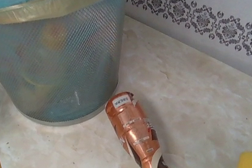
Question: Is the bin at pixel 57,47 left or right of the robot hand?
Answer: Left.

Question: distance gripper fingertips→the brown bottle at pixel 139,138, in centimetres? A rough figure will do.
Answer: 27 centimeters.

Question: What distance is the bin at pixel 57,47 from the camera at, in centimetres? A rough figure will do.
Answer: 29 centimeters.

